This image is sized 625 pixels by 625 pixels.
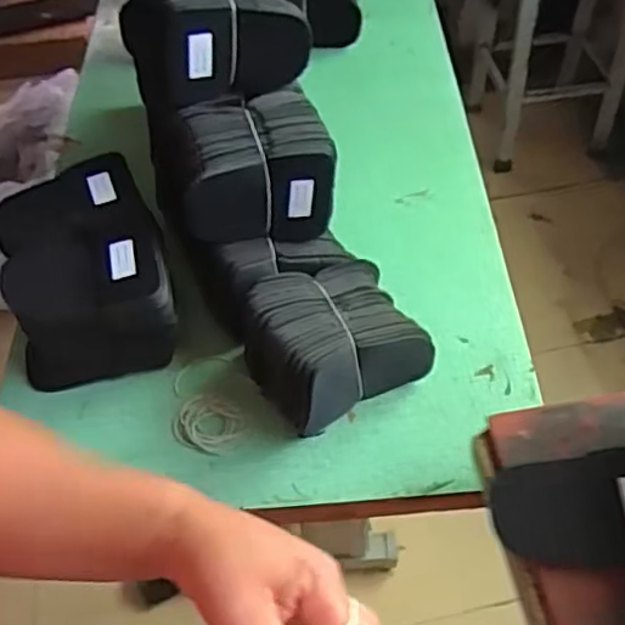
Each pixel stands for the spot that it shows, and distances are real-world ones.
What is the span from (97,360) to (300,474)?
0.726 ft

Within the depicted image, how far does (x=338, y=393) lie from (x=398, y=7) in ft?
2.357

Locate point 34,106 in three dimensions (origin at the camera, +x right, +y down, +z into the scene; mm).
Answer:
(-682, -505, 1868)

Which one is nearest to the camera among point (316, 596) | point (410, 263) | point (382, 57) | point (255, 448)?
point (316, 596)

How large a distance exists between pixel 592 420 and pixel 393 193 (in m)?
0.393

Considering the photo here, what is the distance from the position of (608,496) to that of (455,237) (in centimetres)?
36.6

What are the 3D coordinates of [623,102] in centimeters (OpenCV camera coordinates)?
(78.4, -52.9, 186.1)

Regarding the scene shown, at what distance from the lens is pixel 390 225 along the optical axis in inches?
33.32

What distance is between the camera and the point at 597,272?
1709 millimetres

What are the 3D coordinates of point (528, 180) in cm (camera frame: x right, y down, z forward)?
(59.5, -36.3, 203.6)

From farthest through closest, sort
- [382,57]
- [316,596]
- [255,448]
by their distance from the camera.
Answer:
[382,57], [255,448], [316,596]

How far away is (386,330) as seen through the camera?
2.178ft

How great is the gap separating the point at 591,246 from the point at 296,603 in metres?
1.577

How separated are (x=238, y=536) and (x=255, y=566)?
1.9cm

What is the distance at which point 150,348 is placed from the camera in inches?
27.86

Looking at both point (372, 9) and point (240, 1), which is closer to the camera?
point (240, 1)

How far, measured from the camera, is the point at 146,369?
28.74 inches

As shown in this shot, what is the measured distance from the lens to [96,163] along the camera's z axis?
0.755m

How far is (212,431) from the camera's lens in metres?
0.688

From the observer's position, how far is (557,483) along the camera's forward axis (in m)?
0.555

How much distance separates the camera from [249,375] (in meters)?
0.731

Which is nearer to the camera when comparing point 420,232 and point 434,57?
point 420,232

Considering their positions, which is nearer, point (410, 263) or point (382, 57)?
point (410, 263)
